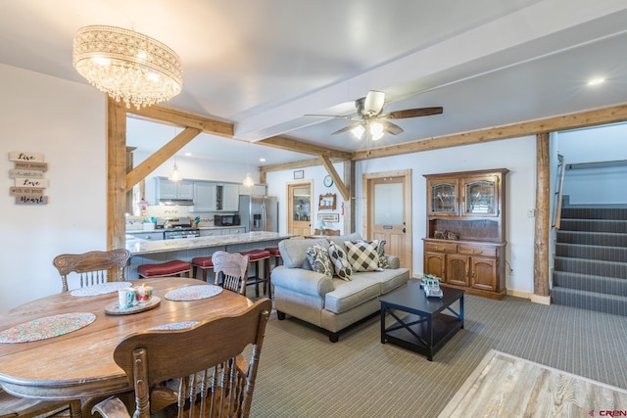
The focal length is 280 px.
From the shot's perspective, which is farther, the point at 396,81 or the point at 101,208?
the point at 101,208

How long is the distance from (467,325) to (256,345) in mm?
3095

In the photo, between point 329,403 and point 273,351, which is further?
point 273,351

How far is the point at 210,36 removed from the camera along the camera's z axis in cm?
206

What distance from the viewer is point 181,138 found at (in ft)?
11.9

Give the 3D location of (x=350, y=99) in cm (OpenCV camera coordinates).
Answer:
(35, -105, 268)

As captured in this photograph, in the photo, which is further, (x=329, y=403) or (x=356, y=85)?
(x=356, y=85)

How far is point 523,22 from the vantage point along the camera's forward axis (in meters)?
1.76

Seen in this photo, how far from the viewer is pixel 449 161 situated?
16.4ft

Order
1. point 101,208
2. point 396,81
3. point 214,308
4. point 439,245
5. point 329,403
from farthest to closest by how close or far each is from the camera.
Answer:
point 439,245
point 101,208
point 396,81
point 329,403
point 214,308

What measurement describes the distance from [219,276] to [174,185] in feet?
14.5

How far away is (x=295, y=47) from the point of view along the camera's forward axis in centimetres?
220

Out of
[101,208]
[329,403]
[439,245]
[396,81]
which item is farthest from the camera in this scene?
[439,245]

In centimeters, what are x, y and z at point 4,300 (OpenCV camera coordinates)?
(-276, 81, 251)

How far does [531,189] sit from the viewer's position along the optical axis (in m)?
4.19

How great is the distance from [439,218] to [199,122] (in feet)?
13.3

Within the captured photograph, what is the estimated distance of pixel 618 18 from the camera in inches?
59.9

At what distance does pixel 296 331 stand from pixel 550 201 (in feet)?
13.1

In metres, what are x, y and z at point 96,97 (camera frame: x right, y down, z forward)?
(-2.27, -1.17, 2.94)

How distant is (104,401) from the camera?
103 centimetres

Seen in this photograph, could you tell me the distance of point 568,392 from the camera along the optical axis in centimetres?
207

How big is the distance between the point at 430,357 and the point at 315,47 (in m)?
2.82

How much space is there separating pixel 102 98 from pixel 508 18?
12.1 ft
